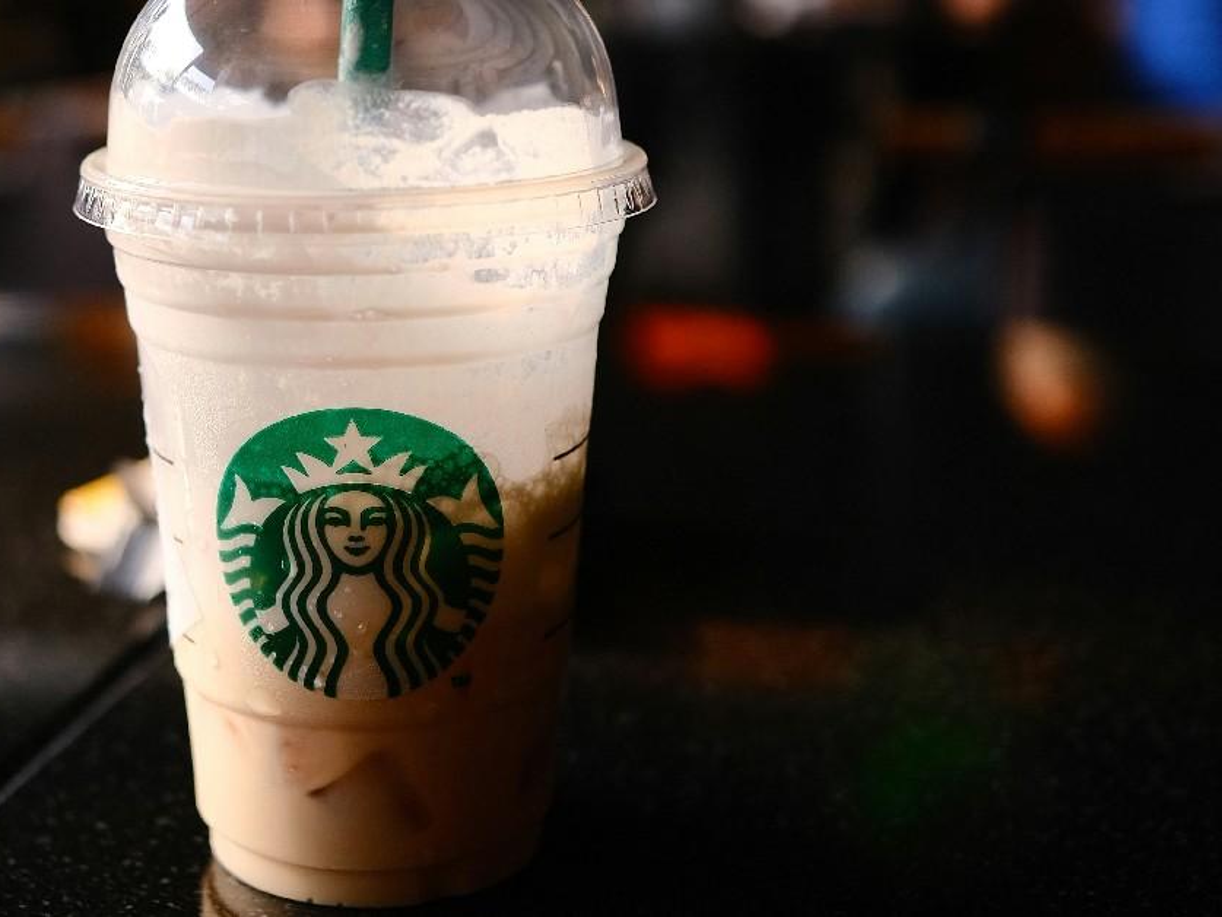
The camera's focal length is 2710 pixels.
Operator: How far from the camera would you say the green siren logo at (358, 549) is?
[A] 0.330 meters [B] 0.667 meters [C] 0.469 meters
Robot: C
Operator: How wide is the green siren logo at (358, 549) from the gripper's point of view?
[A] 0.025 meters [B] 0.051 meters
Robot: B
